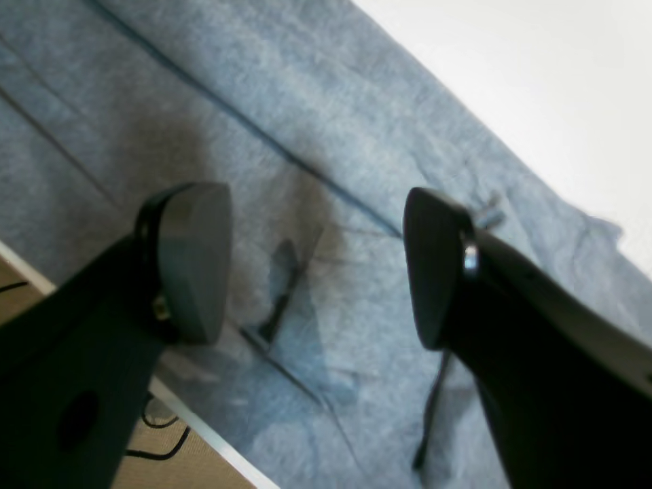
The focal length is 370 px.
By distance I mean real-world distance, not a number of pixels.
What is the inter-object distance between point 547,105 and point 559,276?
107 millimetres

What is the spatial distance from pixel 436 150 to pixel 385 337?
0.112 meters

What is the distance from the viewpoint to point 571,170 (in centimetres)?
23.8

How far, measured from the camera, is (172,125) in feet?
0.673

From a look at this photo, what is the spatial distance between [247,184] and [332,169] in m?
0.049

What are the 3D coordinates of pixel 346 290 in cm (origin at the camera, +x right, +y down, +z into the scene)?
(1.1, 2.7, 21.6)

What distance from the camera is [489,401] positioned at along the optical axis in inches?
3.19

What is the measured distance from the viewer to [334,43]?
0.213m

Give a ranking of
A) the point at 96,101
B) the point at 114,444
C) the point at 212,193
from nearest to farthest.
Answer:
1. the point at 114,444
2. the point at 212,193
3. the point at 96,101

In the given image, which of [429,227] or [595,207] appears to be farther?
[595,207]

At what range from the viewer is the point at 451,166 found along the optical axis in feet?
0.717

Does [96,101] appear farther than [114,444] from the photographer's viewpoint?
Yes

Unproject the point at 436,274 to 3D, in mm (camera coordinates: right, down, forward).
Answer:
(27, 7, 93)

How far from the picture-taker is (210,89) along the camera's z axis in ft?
0.673

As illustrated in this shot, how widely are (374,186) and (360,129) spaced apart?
3.3 centimetres

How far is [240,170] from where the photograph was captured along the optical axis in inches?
8.24

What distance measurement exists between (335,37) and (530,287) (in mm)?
192

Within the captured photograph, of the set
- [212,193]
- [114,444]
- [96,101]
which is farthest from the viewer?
[96,101]

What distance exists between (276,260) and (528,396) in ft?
0.520

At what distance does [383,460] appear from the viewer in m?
0.219

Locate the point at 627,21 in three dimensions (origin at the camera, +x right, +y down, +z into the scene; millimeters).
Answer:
(194, -144, 243)

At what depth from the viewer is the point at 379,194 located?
0.214 meters

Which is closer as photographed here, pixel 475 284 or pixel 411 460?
pixel 475 284
